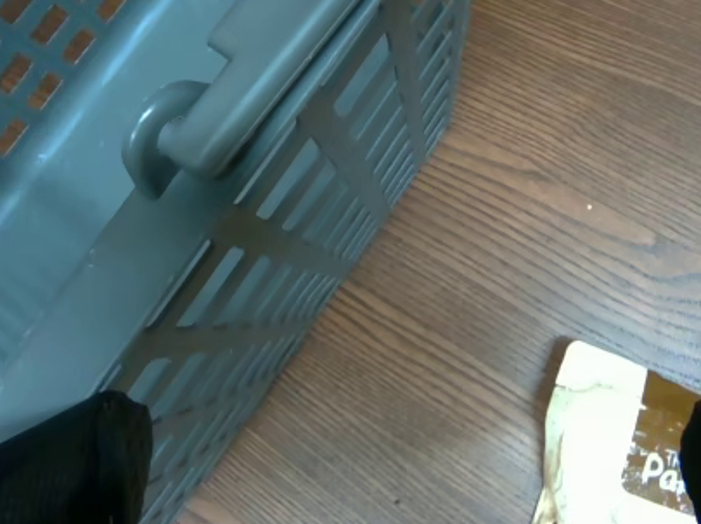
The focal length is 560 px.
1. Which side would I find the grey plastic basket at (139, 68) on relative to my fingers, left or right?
left
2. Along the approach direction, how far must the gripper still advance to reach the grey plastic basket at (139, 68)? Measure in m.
0.329
